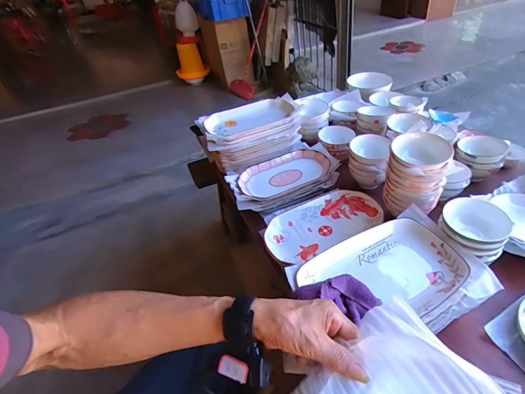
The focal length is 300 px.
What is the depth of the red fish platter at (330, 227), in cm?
78.2
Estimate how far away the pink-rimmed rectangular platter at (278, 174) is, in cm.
89.4
